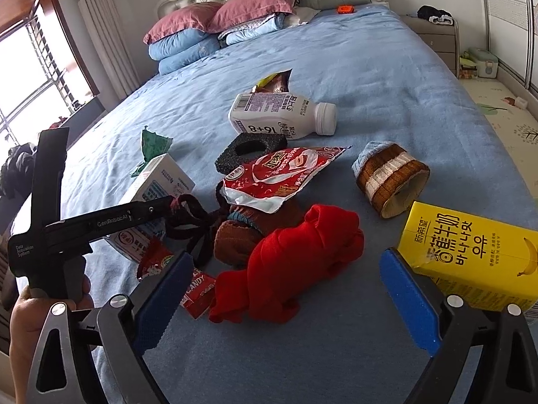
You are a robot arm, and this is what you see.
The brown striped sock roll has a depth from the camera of 164 millimeters.
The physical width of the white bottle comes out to 53 millimeters.
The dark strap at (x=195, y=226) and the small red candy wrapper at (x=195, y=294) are 70 millimeters apart.
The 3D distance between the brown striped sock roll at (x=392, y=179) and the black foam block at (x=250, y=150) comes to 182 millimeters.
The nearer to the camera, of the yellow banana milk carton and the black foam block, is the yellow banana milk carton.
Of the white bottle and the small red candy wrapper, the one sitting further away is the white bottle.
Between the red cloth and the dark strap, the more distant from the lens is the dark strap.
